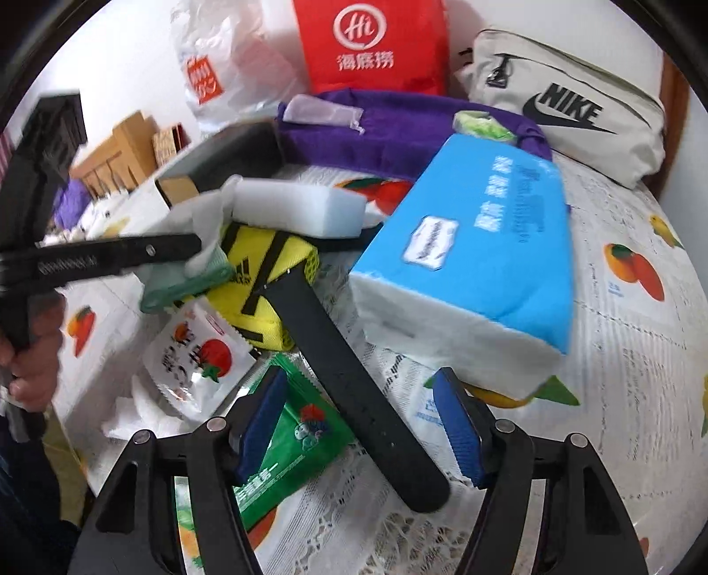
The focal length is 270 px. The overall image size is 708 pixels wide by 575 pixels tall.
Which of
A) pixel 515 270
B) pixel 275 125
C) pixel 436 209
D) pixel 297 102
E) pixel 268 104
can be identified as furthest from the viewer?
pixel 268 104

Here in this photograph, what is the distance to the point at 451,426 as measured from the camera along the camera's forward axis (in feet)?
0.291

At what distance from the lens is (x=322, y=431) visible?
0.111 metres

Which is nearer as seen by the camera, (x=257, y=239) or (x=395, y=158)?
(x=257, y=239)

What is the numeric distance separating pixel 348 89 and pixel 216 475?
19.29 inches

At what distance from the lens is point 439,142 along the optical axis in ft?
0.874

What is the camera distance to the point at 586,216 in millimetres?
185

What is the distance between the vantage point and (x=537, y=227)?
0.098 metres

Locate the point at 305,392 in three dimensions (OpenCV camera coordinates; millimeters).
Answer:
(-25, 43, 120)

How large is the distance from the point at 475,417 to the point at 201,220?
0.187m

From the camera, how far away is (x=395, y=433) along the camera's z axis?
10.7 cm

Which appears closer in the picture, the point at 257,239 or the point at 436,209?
the point at 436,209

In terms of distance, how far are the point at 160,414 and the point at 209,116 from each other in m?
0.537

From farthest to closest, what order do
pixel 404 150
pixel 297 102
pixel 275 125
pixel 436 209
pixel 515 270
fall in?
pixel 297 102
pixel 275 125
pixel 404 150
pixel 436 209
pixel 515 270

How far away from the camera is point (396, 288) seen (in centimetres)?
9.4

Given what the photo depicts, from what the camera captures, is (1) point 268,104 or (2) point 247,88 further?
(1) point 268,104

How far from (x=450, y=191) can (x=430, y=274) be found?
0.054 metres

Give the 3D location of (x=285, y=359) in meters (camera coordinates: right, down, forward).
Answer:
(-0.038, 0.030, 0.132)

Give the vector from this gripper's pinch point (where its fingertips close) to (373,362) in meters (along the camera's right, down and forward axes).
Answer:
(0.006, -0.006, 0.005)

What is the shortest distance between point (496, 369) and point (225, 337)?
5.12 inches

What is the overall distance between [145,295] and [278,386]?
0.121m

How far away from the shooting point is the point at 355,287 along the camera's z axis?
106 mm

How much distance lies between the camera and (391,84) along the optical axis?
0.324 m

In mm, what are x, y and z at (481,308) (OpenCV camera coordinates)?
(40, 3, 83)

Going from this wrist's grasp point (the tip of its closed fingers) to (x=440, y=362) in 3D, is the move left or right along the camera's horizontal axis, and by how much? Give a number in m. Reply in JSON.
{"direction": "right", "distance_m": 0.036}

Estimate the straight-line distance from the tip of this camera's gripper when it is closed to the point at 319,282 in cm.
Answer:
6.8

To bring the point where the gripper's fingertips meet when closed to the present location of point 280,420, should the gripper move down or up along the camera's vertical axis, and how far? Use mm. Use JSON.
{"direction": "down", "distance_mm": 20}
